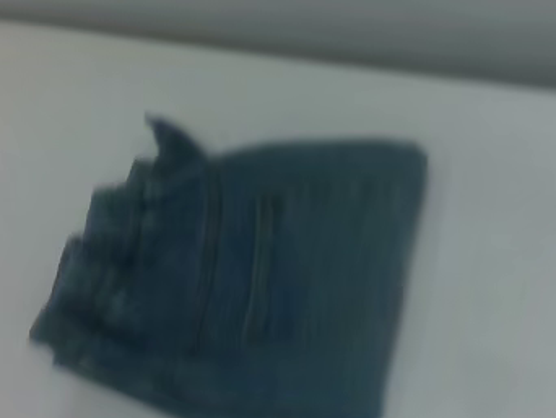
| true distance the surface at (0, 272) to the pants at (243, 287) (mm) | 220 |
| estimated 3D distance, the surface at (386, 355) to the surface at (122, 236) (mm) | 232 |
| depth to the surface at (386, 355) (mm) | 685 |
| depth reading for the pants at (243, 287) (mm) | 736 |
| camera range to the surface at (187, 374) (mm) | 712 |
